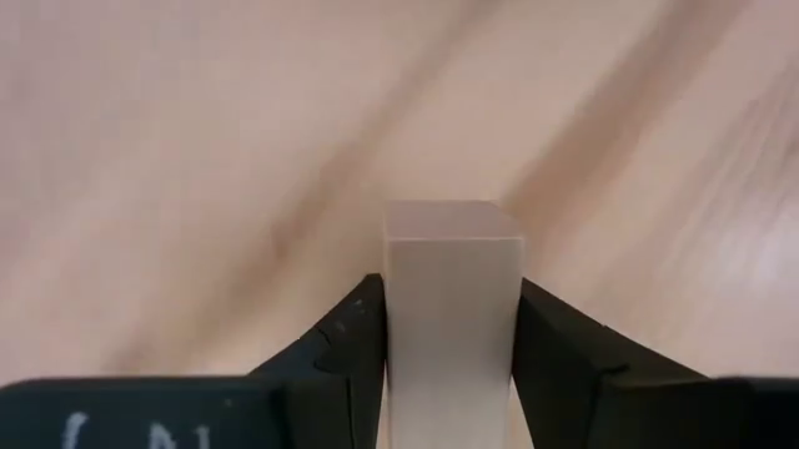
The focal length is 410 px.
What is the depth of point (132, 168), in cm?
11.5
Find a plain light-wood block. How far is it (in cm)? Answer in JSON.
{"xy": [453, 238], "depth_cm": 8.2}
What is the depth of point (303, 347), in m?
0.067
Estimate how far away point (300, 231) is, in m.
0.123
